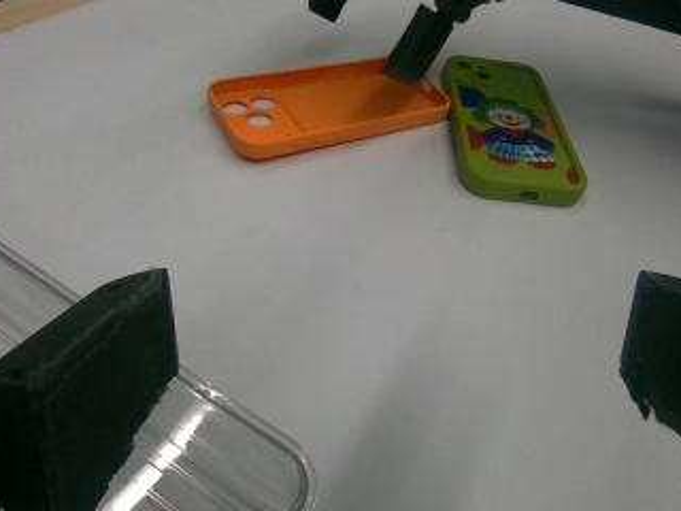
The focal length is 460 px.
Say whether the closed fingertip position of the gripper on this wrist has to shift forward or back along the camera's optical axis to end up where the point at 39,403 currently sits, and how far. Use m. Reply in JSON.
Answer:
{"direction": "back", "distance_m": 0.058}

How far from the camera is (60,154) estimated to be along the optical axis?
265mm

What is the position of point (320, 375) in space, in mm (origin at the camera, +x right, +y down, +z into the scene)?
(-8, 50, 191)

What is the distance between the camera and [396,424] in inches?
7.12

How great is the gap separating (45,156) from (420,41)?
21.7cm

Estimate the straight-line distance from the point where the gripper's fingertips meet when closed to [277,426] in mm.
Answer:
94

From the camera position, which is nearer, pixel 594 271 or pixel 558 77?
pixel 594 271

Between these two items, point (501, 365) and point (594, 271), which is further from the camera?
point (594, 271)

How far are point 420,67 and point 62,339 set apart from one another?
0.243 m

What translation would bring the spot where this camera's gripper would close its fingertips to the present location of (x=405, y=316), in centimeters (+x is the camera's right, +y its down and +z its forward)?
(1.6, 2.1, 10.0)

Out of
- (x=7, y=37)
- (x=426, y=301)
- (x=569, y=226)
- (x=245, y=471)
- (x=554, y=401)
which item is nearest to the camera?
(x=245, y=471)

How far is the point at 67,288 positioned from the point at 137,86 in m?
0.167

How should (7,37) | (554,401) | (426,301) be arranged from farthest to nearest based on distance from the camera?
(7,37) → (426,301) → (554,401)

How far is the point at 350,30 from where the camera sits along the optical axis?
39.2 cm

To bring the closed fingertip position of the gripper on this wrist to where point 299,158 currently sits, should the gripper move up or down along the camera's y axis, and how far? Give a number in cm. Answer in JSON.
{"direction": "up", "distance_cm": 6.5}

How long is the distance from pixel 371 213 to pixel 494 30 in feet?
0.904

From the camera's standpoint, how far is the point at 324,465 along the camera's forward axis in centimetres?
17.0

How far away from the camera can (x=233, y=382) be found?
0.187 metres

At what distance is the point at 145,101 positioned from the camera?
0.304 metres

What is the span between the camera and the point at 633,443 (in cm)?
18.3

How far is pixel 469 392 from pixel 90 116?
27.0 centimetres

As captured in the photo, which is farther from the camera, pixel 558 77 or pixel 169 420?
pixel 558 77

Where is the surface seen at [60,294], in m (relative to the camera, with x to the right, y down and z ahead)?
(-0.123, 0.017, 0.207)

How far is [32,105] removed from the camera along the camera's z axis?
0.291 meters

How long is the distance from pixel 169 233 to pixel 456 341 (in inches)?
5.88

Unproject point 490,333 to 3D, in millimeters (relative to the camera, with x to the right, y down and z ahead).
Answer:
(70, 36, 211)

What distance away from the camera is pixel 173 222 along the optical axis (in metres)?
0.238
